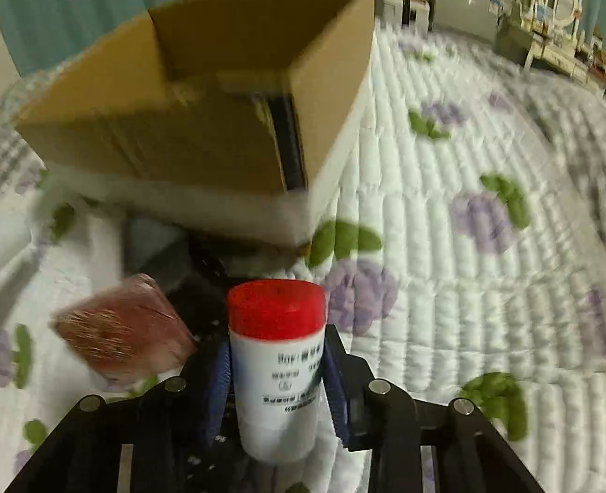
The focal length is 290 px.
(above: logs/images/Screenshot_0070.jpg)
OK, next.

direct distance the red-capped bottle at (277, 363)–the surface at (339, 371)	1.9cm.
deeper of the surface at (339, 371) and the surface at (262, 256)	The surface at (262, 256).
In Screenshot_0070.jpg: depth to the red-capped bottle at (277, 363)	8.1cm.
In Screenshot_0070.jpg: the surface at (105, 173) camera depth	12.9cm.
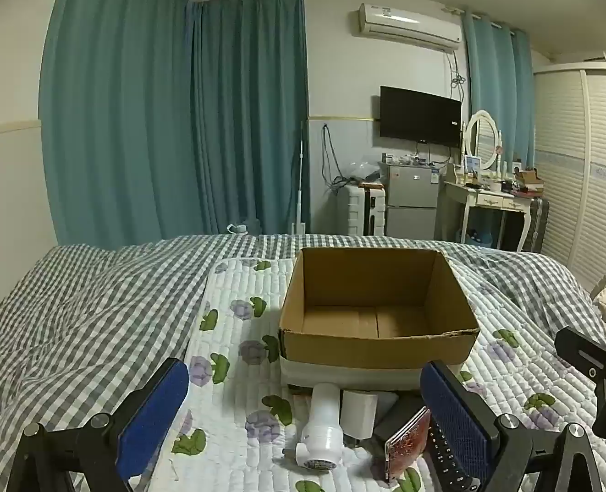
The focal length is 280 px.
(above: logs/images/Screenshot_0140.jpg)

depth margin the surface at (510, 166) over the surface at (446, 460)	181.1cm.
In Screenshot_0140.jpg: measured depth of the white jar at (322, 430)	22.7cm.
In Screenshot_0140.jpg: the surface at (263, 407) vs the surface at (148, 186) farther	The surface at (148, 186).
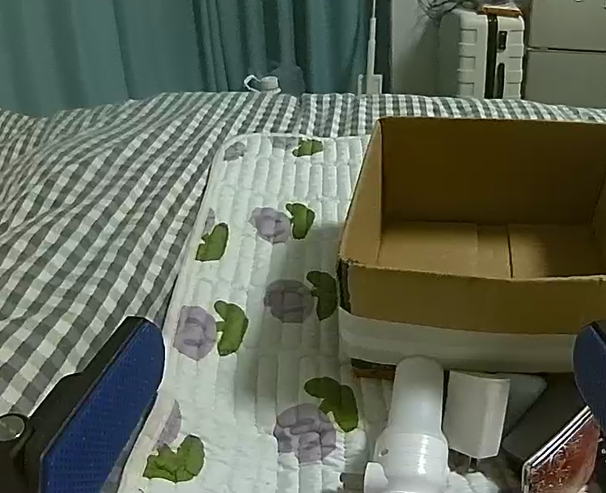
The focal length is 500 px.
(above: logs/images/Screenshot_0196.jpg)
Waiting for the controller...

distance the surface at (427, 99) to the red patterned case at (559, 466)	53.3cm.
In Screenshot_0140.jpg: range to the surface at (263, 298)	48.1cm.
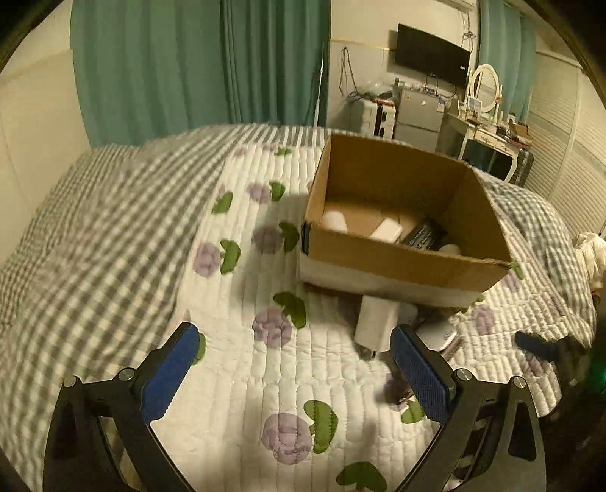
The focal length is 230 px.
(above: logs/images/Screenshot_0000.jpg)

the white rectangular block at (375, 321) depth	21.2cm.
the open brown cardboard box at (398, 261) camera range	18.1cm.
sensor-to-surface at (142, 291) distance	19.5cm.
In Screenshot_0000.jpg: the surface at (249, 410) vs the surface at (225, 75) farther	The surface at (225, 75).
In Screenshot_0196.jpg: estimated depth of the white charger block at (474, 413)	28.0cm.
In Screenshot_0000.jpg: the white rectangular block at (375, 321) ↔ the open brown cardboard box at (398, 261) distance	6.8cm.
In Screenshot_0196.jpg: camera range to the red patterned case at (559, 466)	22.8cm.
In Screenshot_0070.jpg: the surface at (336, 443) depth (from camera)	11.7cm.
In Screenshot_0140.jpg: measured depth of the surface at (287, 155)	222.0cm.
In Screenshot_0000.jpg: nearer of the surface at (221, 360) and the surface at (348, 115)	The surface at (221, 360).
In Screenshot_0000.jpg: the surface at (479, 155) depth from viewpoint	162.0cm.
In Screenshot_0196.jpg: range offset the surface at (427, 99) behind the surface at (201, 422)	35.9cm.
